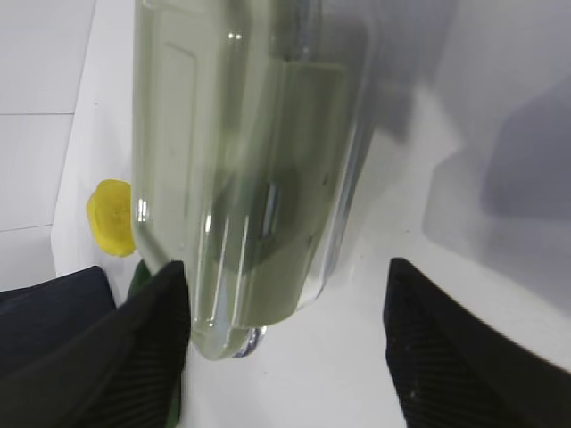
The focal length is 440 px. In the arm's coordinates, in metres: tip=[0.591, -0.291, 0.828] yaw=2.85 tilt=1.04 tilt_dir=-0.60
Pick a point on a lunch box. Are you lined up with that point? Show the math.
Lunch box: at (242, 170)
Where the gripper would land if it went straight down: (410, 259)
Offset right in the image ≈ -0.012 m
Offset up in the image ≈ 0.033 m
Image right, in the arm's axes = (cos(yaw), sin(yaw)) = (cos(2.85), sin(2.85)) = (-0.958, 0.287)
Image up, in the arm's axes = (-sin(yaw), cos(yaw)) = (-0.287, -0.958)
Move = offset right × image right + offset up × image up = -0.012 × (-0.958, 0.287) + 0.033 × (-0.287, -0.958) = (0.002, -0.035) m
Target = tip + move = (0.591, -0.291) + (0.002, -0.035) = (0.593, -0.326) m
Distance to move = √(0.002² + (-0.035)²) = 0.035 m
Lined up (within 0.02 m)? 0.035 ≥ 0.02, so no
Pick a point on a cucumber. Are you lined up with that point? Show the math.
Cucumber: at (138, 277)
Where the gripper would land if it went straight down: (410, 259)
Offset right in the image ≈ -0.219 m
Offset up in the image ≈ -0.064 m
Image right, in the arm's axes = (cos(yaw), sin(yaw)) = (cos(2.85), sin(2.85)) = (-0.958, 0.287)
Image up, in the arm's axes = (-sin(yaw), cos(yaw)) = (-0.287, -0.958)
Move = offset right × image right + offset up × image up = -0.219 × (-0.958, 0.287) + (-0.064) × (-0.287, -0.958) = (0.228, -0.002) m
Target = tip + move = (0.591, -0.291) + (0.228, -0.002) = (0.819, -0.293) m
Distance to move = √(0.228² + (-0.002)²) = 0.228 m
Lined up (within 0.02 m)? 0.228 ≥ 0.02, so no
